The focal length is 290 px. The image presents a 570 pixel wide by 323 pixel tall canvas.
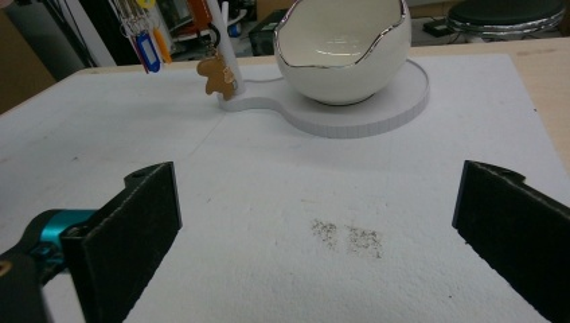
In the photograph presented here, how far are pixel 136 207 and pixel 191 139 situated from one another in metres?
0.284

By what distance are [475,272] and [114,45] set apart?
62.41 inches

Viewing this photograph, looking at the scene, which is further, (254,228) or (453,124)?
(453,124)

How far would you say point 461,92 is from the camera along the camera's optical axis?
0.308 m

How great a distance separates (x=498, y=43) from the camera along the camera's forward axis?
0.403 metres

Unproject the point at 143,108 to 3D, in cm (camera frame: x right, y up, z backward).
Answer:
(-21.2, 7.9, -43.6)

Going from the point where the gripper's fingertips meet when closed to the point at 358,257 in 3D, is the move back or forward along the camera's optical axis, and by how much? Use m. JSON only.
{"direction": "forward", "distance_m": 0.080}

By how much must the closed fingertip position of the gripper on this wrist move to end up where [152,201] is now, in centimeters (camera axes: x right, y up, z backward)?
(-4.5, -0.4, 3.3)

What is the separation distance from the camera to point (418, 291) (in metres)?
0.169

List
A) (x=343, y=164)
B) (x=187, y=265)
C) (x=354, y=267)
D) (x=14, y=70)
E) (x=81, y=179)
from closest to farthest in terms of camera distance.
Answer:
(x=354, y=267), (x=187, y=265), (x=343, y=164), (x=81, y=179), (x=14, y=70)

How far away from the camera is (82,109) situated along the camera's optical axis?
481 millimetres

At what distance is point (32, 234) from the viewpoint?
0.211 feet

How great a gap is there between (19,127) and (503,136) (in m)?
0.668

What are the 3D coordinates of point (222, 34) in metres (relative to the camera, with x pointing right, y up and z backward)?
(-0.071, 0.144, -0.332)

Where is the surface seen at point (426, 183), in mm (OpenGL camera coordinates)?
(111, -18, -227)

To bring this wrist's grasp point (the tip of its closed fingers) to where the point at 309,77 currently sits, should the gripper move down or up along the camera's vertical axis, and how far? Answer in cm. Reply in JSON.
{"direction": "up", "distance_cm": 8.3}

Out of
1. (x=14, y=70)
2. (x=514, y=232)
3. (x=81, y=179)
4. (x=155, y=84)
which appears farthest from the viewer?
(x=14, y=70)

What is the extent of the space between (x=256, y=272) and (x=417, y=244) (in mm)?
109

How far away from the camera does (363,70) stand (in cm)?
25.5

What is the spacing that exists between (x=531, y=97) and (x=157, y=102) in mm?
461

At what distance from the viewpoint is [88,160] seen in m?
0.354

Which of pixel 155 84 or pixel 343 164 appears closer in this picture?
pixel 343 164

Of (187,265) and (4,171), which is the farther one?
(4,171)

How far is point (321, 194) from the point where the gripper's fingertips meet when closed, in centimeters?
13.1

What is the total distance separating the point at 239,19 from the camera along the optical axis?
2873 millimetres

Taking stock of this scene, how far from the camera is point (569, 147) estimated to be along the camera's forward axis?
0.230 m

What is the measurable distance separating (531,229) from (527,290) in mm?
15
